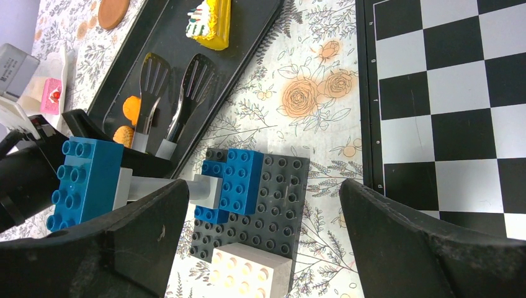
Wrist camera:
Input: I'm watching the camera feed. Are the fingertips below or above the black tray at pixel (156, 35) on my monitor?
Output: below
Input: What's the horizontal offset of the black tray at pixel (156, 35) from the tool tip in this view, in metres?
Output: 0.17 meters left
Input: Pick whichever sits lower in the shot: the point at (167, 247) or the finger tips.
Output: the point at (167, 247)
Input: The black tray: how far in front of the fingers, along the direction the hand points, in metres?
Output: approximately 0.33 meters
